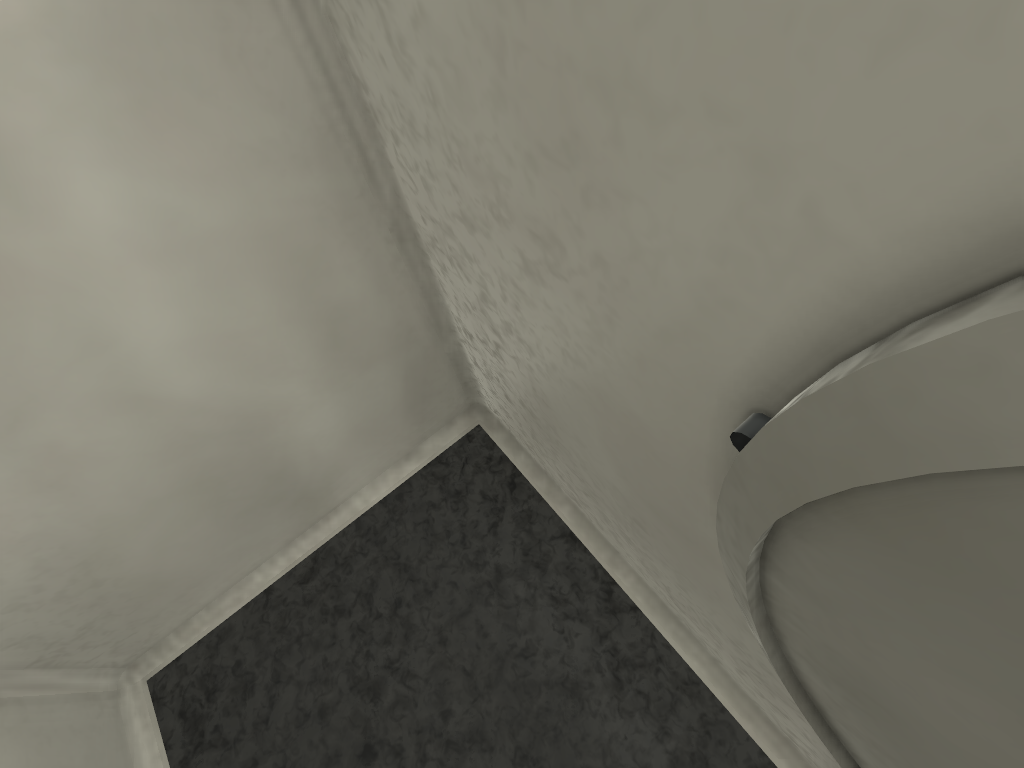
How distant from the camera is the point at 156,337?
733 millimetres

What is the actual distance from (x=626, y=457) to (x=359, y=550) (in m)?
0.94

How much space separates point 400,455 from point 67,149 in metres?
1.00

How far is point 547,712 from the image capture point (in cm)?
108.0

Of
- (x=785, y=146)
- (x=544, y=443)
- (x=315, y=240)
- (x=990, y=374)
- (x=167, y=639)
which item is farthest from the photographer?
(x=167, y=639)

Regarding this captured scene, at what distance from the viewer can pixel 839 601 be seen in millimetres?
385

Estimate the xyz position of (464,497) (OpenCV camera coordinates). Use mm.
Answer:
(-137, 328, 1364)

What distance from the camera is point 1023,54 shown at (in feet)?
0.49

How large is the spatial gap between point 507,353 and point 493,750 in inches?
35.31

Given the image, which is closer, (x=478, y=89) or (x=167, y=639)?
(x=478, y=89)

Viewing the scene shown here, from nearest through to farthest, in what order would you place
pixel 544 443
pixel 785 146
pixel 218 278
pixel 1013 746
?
1. pixel 785 146
2. pixel 1013 746
3. pixel 218 278
4. pixel 544 443

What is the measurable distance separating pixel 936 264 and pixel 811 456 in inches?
4.81

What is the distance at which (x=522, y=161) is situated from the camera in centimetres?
43.0

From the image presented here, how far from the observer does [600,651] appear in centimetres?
112.6

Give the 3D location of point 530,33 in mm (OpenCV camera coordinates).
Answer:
(13, -239, 322)

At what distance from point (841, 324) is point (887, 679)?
342 millimetres

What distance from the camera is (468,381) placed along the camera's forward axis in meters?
1.35

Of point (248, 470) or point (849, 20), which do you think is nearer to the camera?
point (849, 20)

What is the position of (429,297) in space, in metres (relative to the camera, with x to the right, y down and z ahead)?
(-0.181, -0.190, 1.037)

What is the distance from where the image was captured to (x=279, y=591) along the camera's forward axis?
1.30m

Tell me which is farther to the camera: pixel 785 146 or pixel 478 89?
pixel 478 89

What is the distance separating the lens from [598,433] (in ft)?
2.42

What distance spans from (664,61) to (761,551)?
411 mm
